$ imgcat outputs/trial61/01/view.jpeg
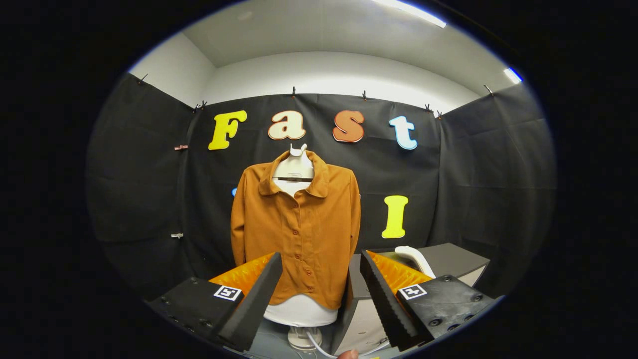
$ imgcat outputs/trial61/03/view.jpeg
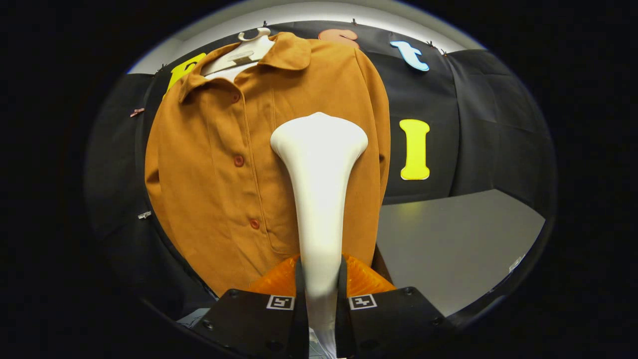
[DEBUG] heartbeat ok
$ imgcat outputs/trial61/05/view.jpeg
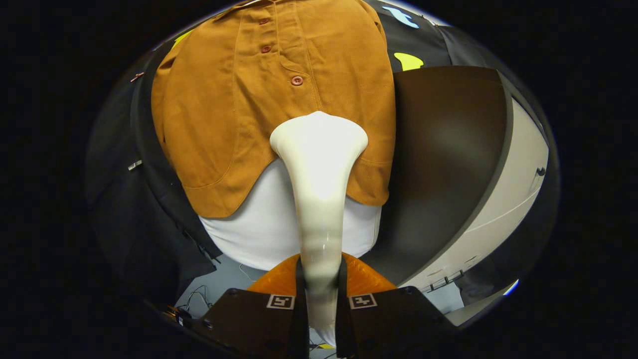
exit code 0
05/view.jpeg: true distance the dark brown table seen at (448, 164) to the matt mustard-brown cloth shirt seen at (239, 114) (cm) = 24
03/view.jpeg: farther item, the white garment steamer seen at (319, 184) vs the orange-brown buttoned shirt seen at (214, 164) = orange-brown buttoned shirt
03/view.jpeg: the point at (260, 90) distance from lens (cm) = 16
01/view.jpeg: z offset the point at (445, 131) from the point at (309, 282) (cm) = 49
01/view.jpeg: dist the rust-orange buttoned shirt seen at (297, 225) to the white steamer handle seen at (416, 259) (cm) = 42
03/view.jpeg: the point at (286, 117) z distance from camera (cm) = 17
